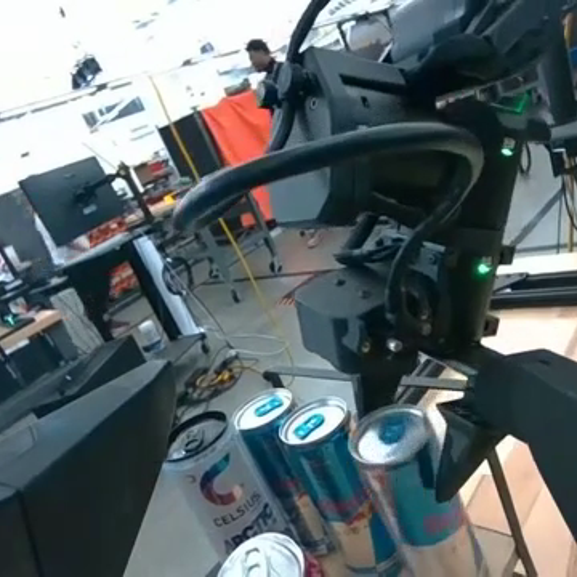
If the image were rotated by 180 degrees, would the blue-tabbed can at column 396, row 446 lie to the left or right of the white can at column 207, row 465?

Left.

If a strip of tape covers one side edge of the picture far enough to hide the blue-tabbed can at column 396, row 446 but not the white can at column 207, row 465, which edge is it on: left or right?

Right.

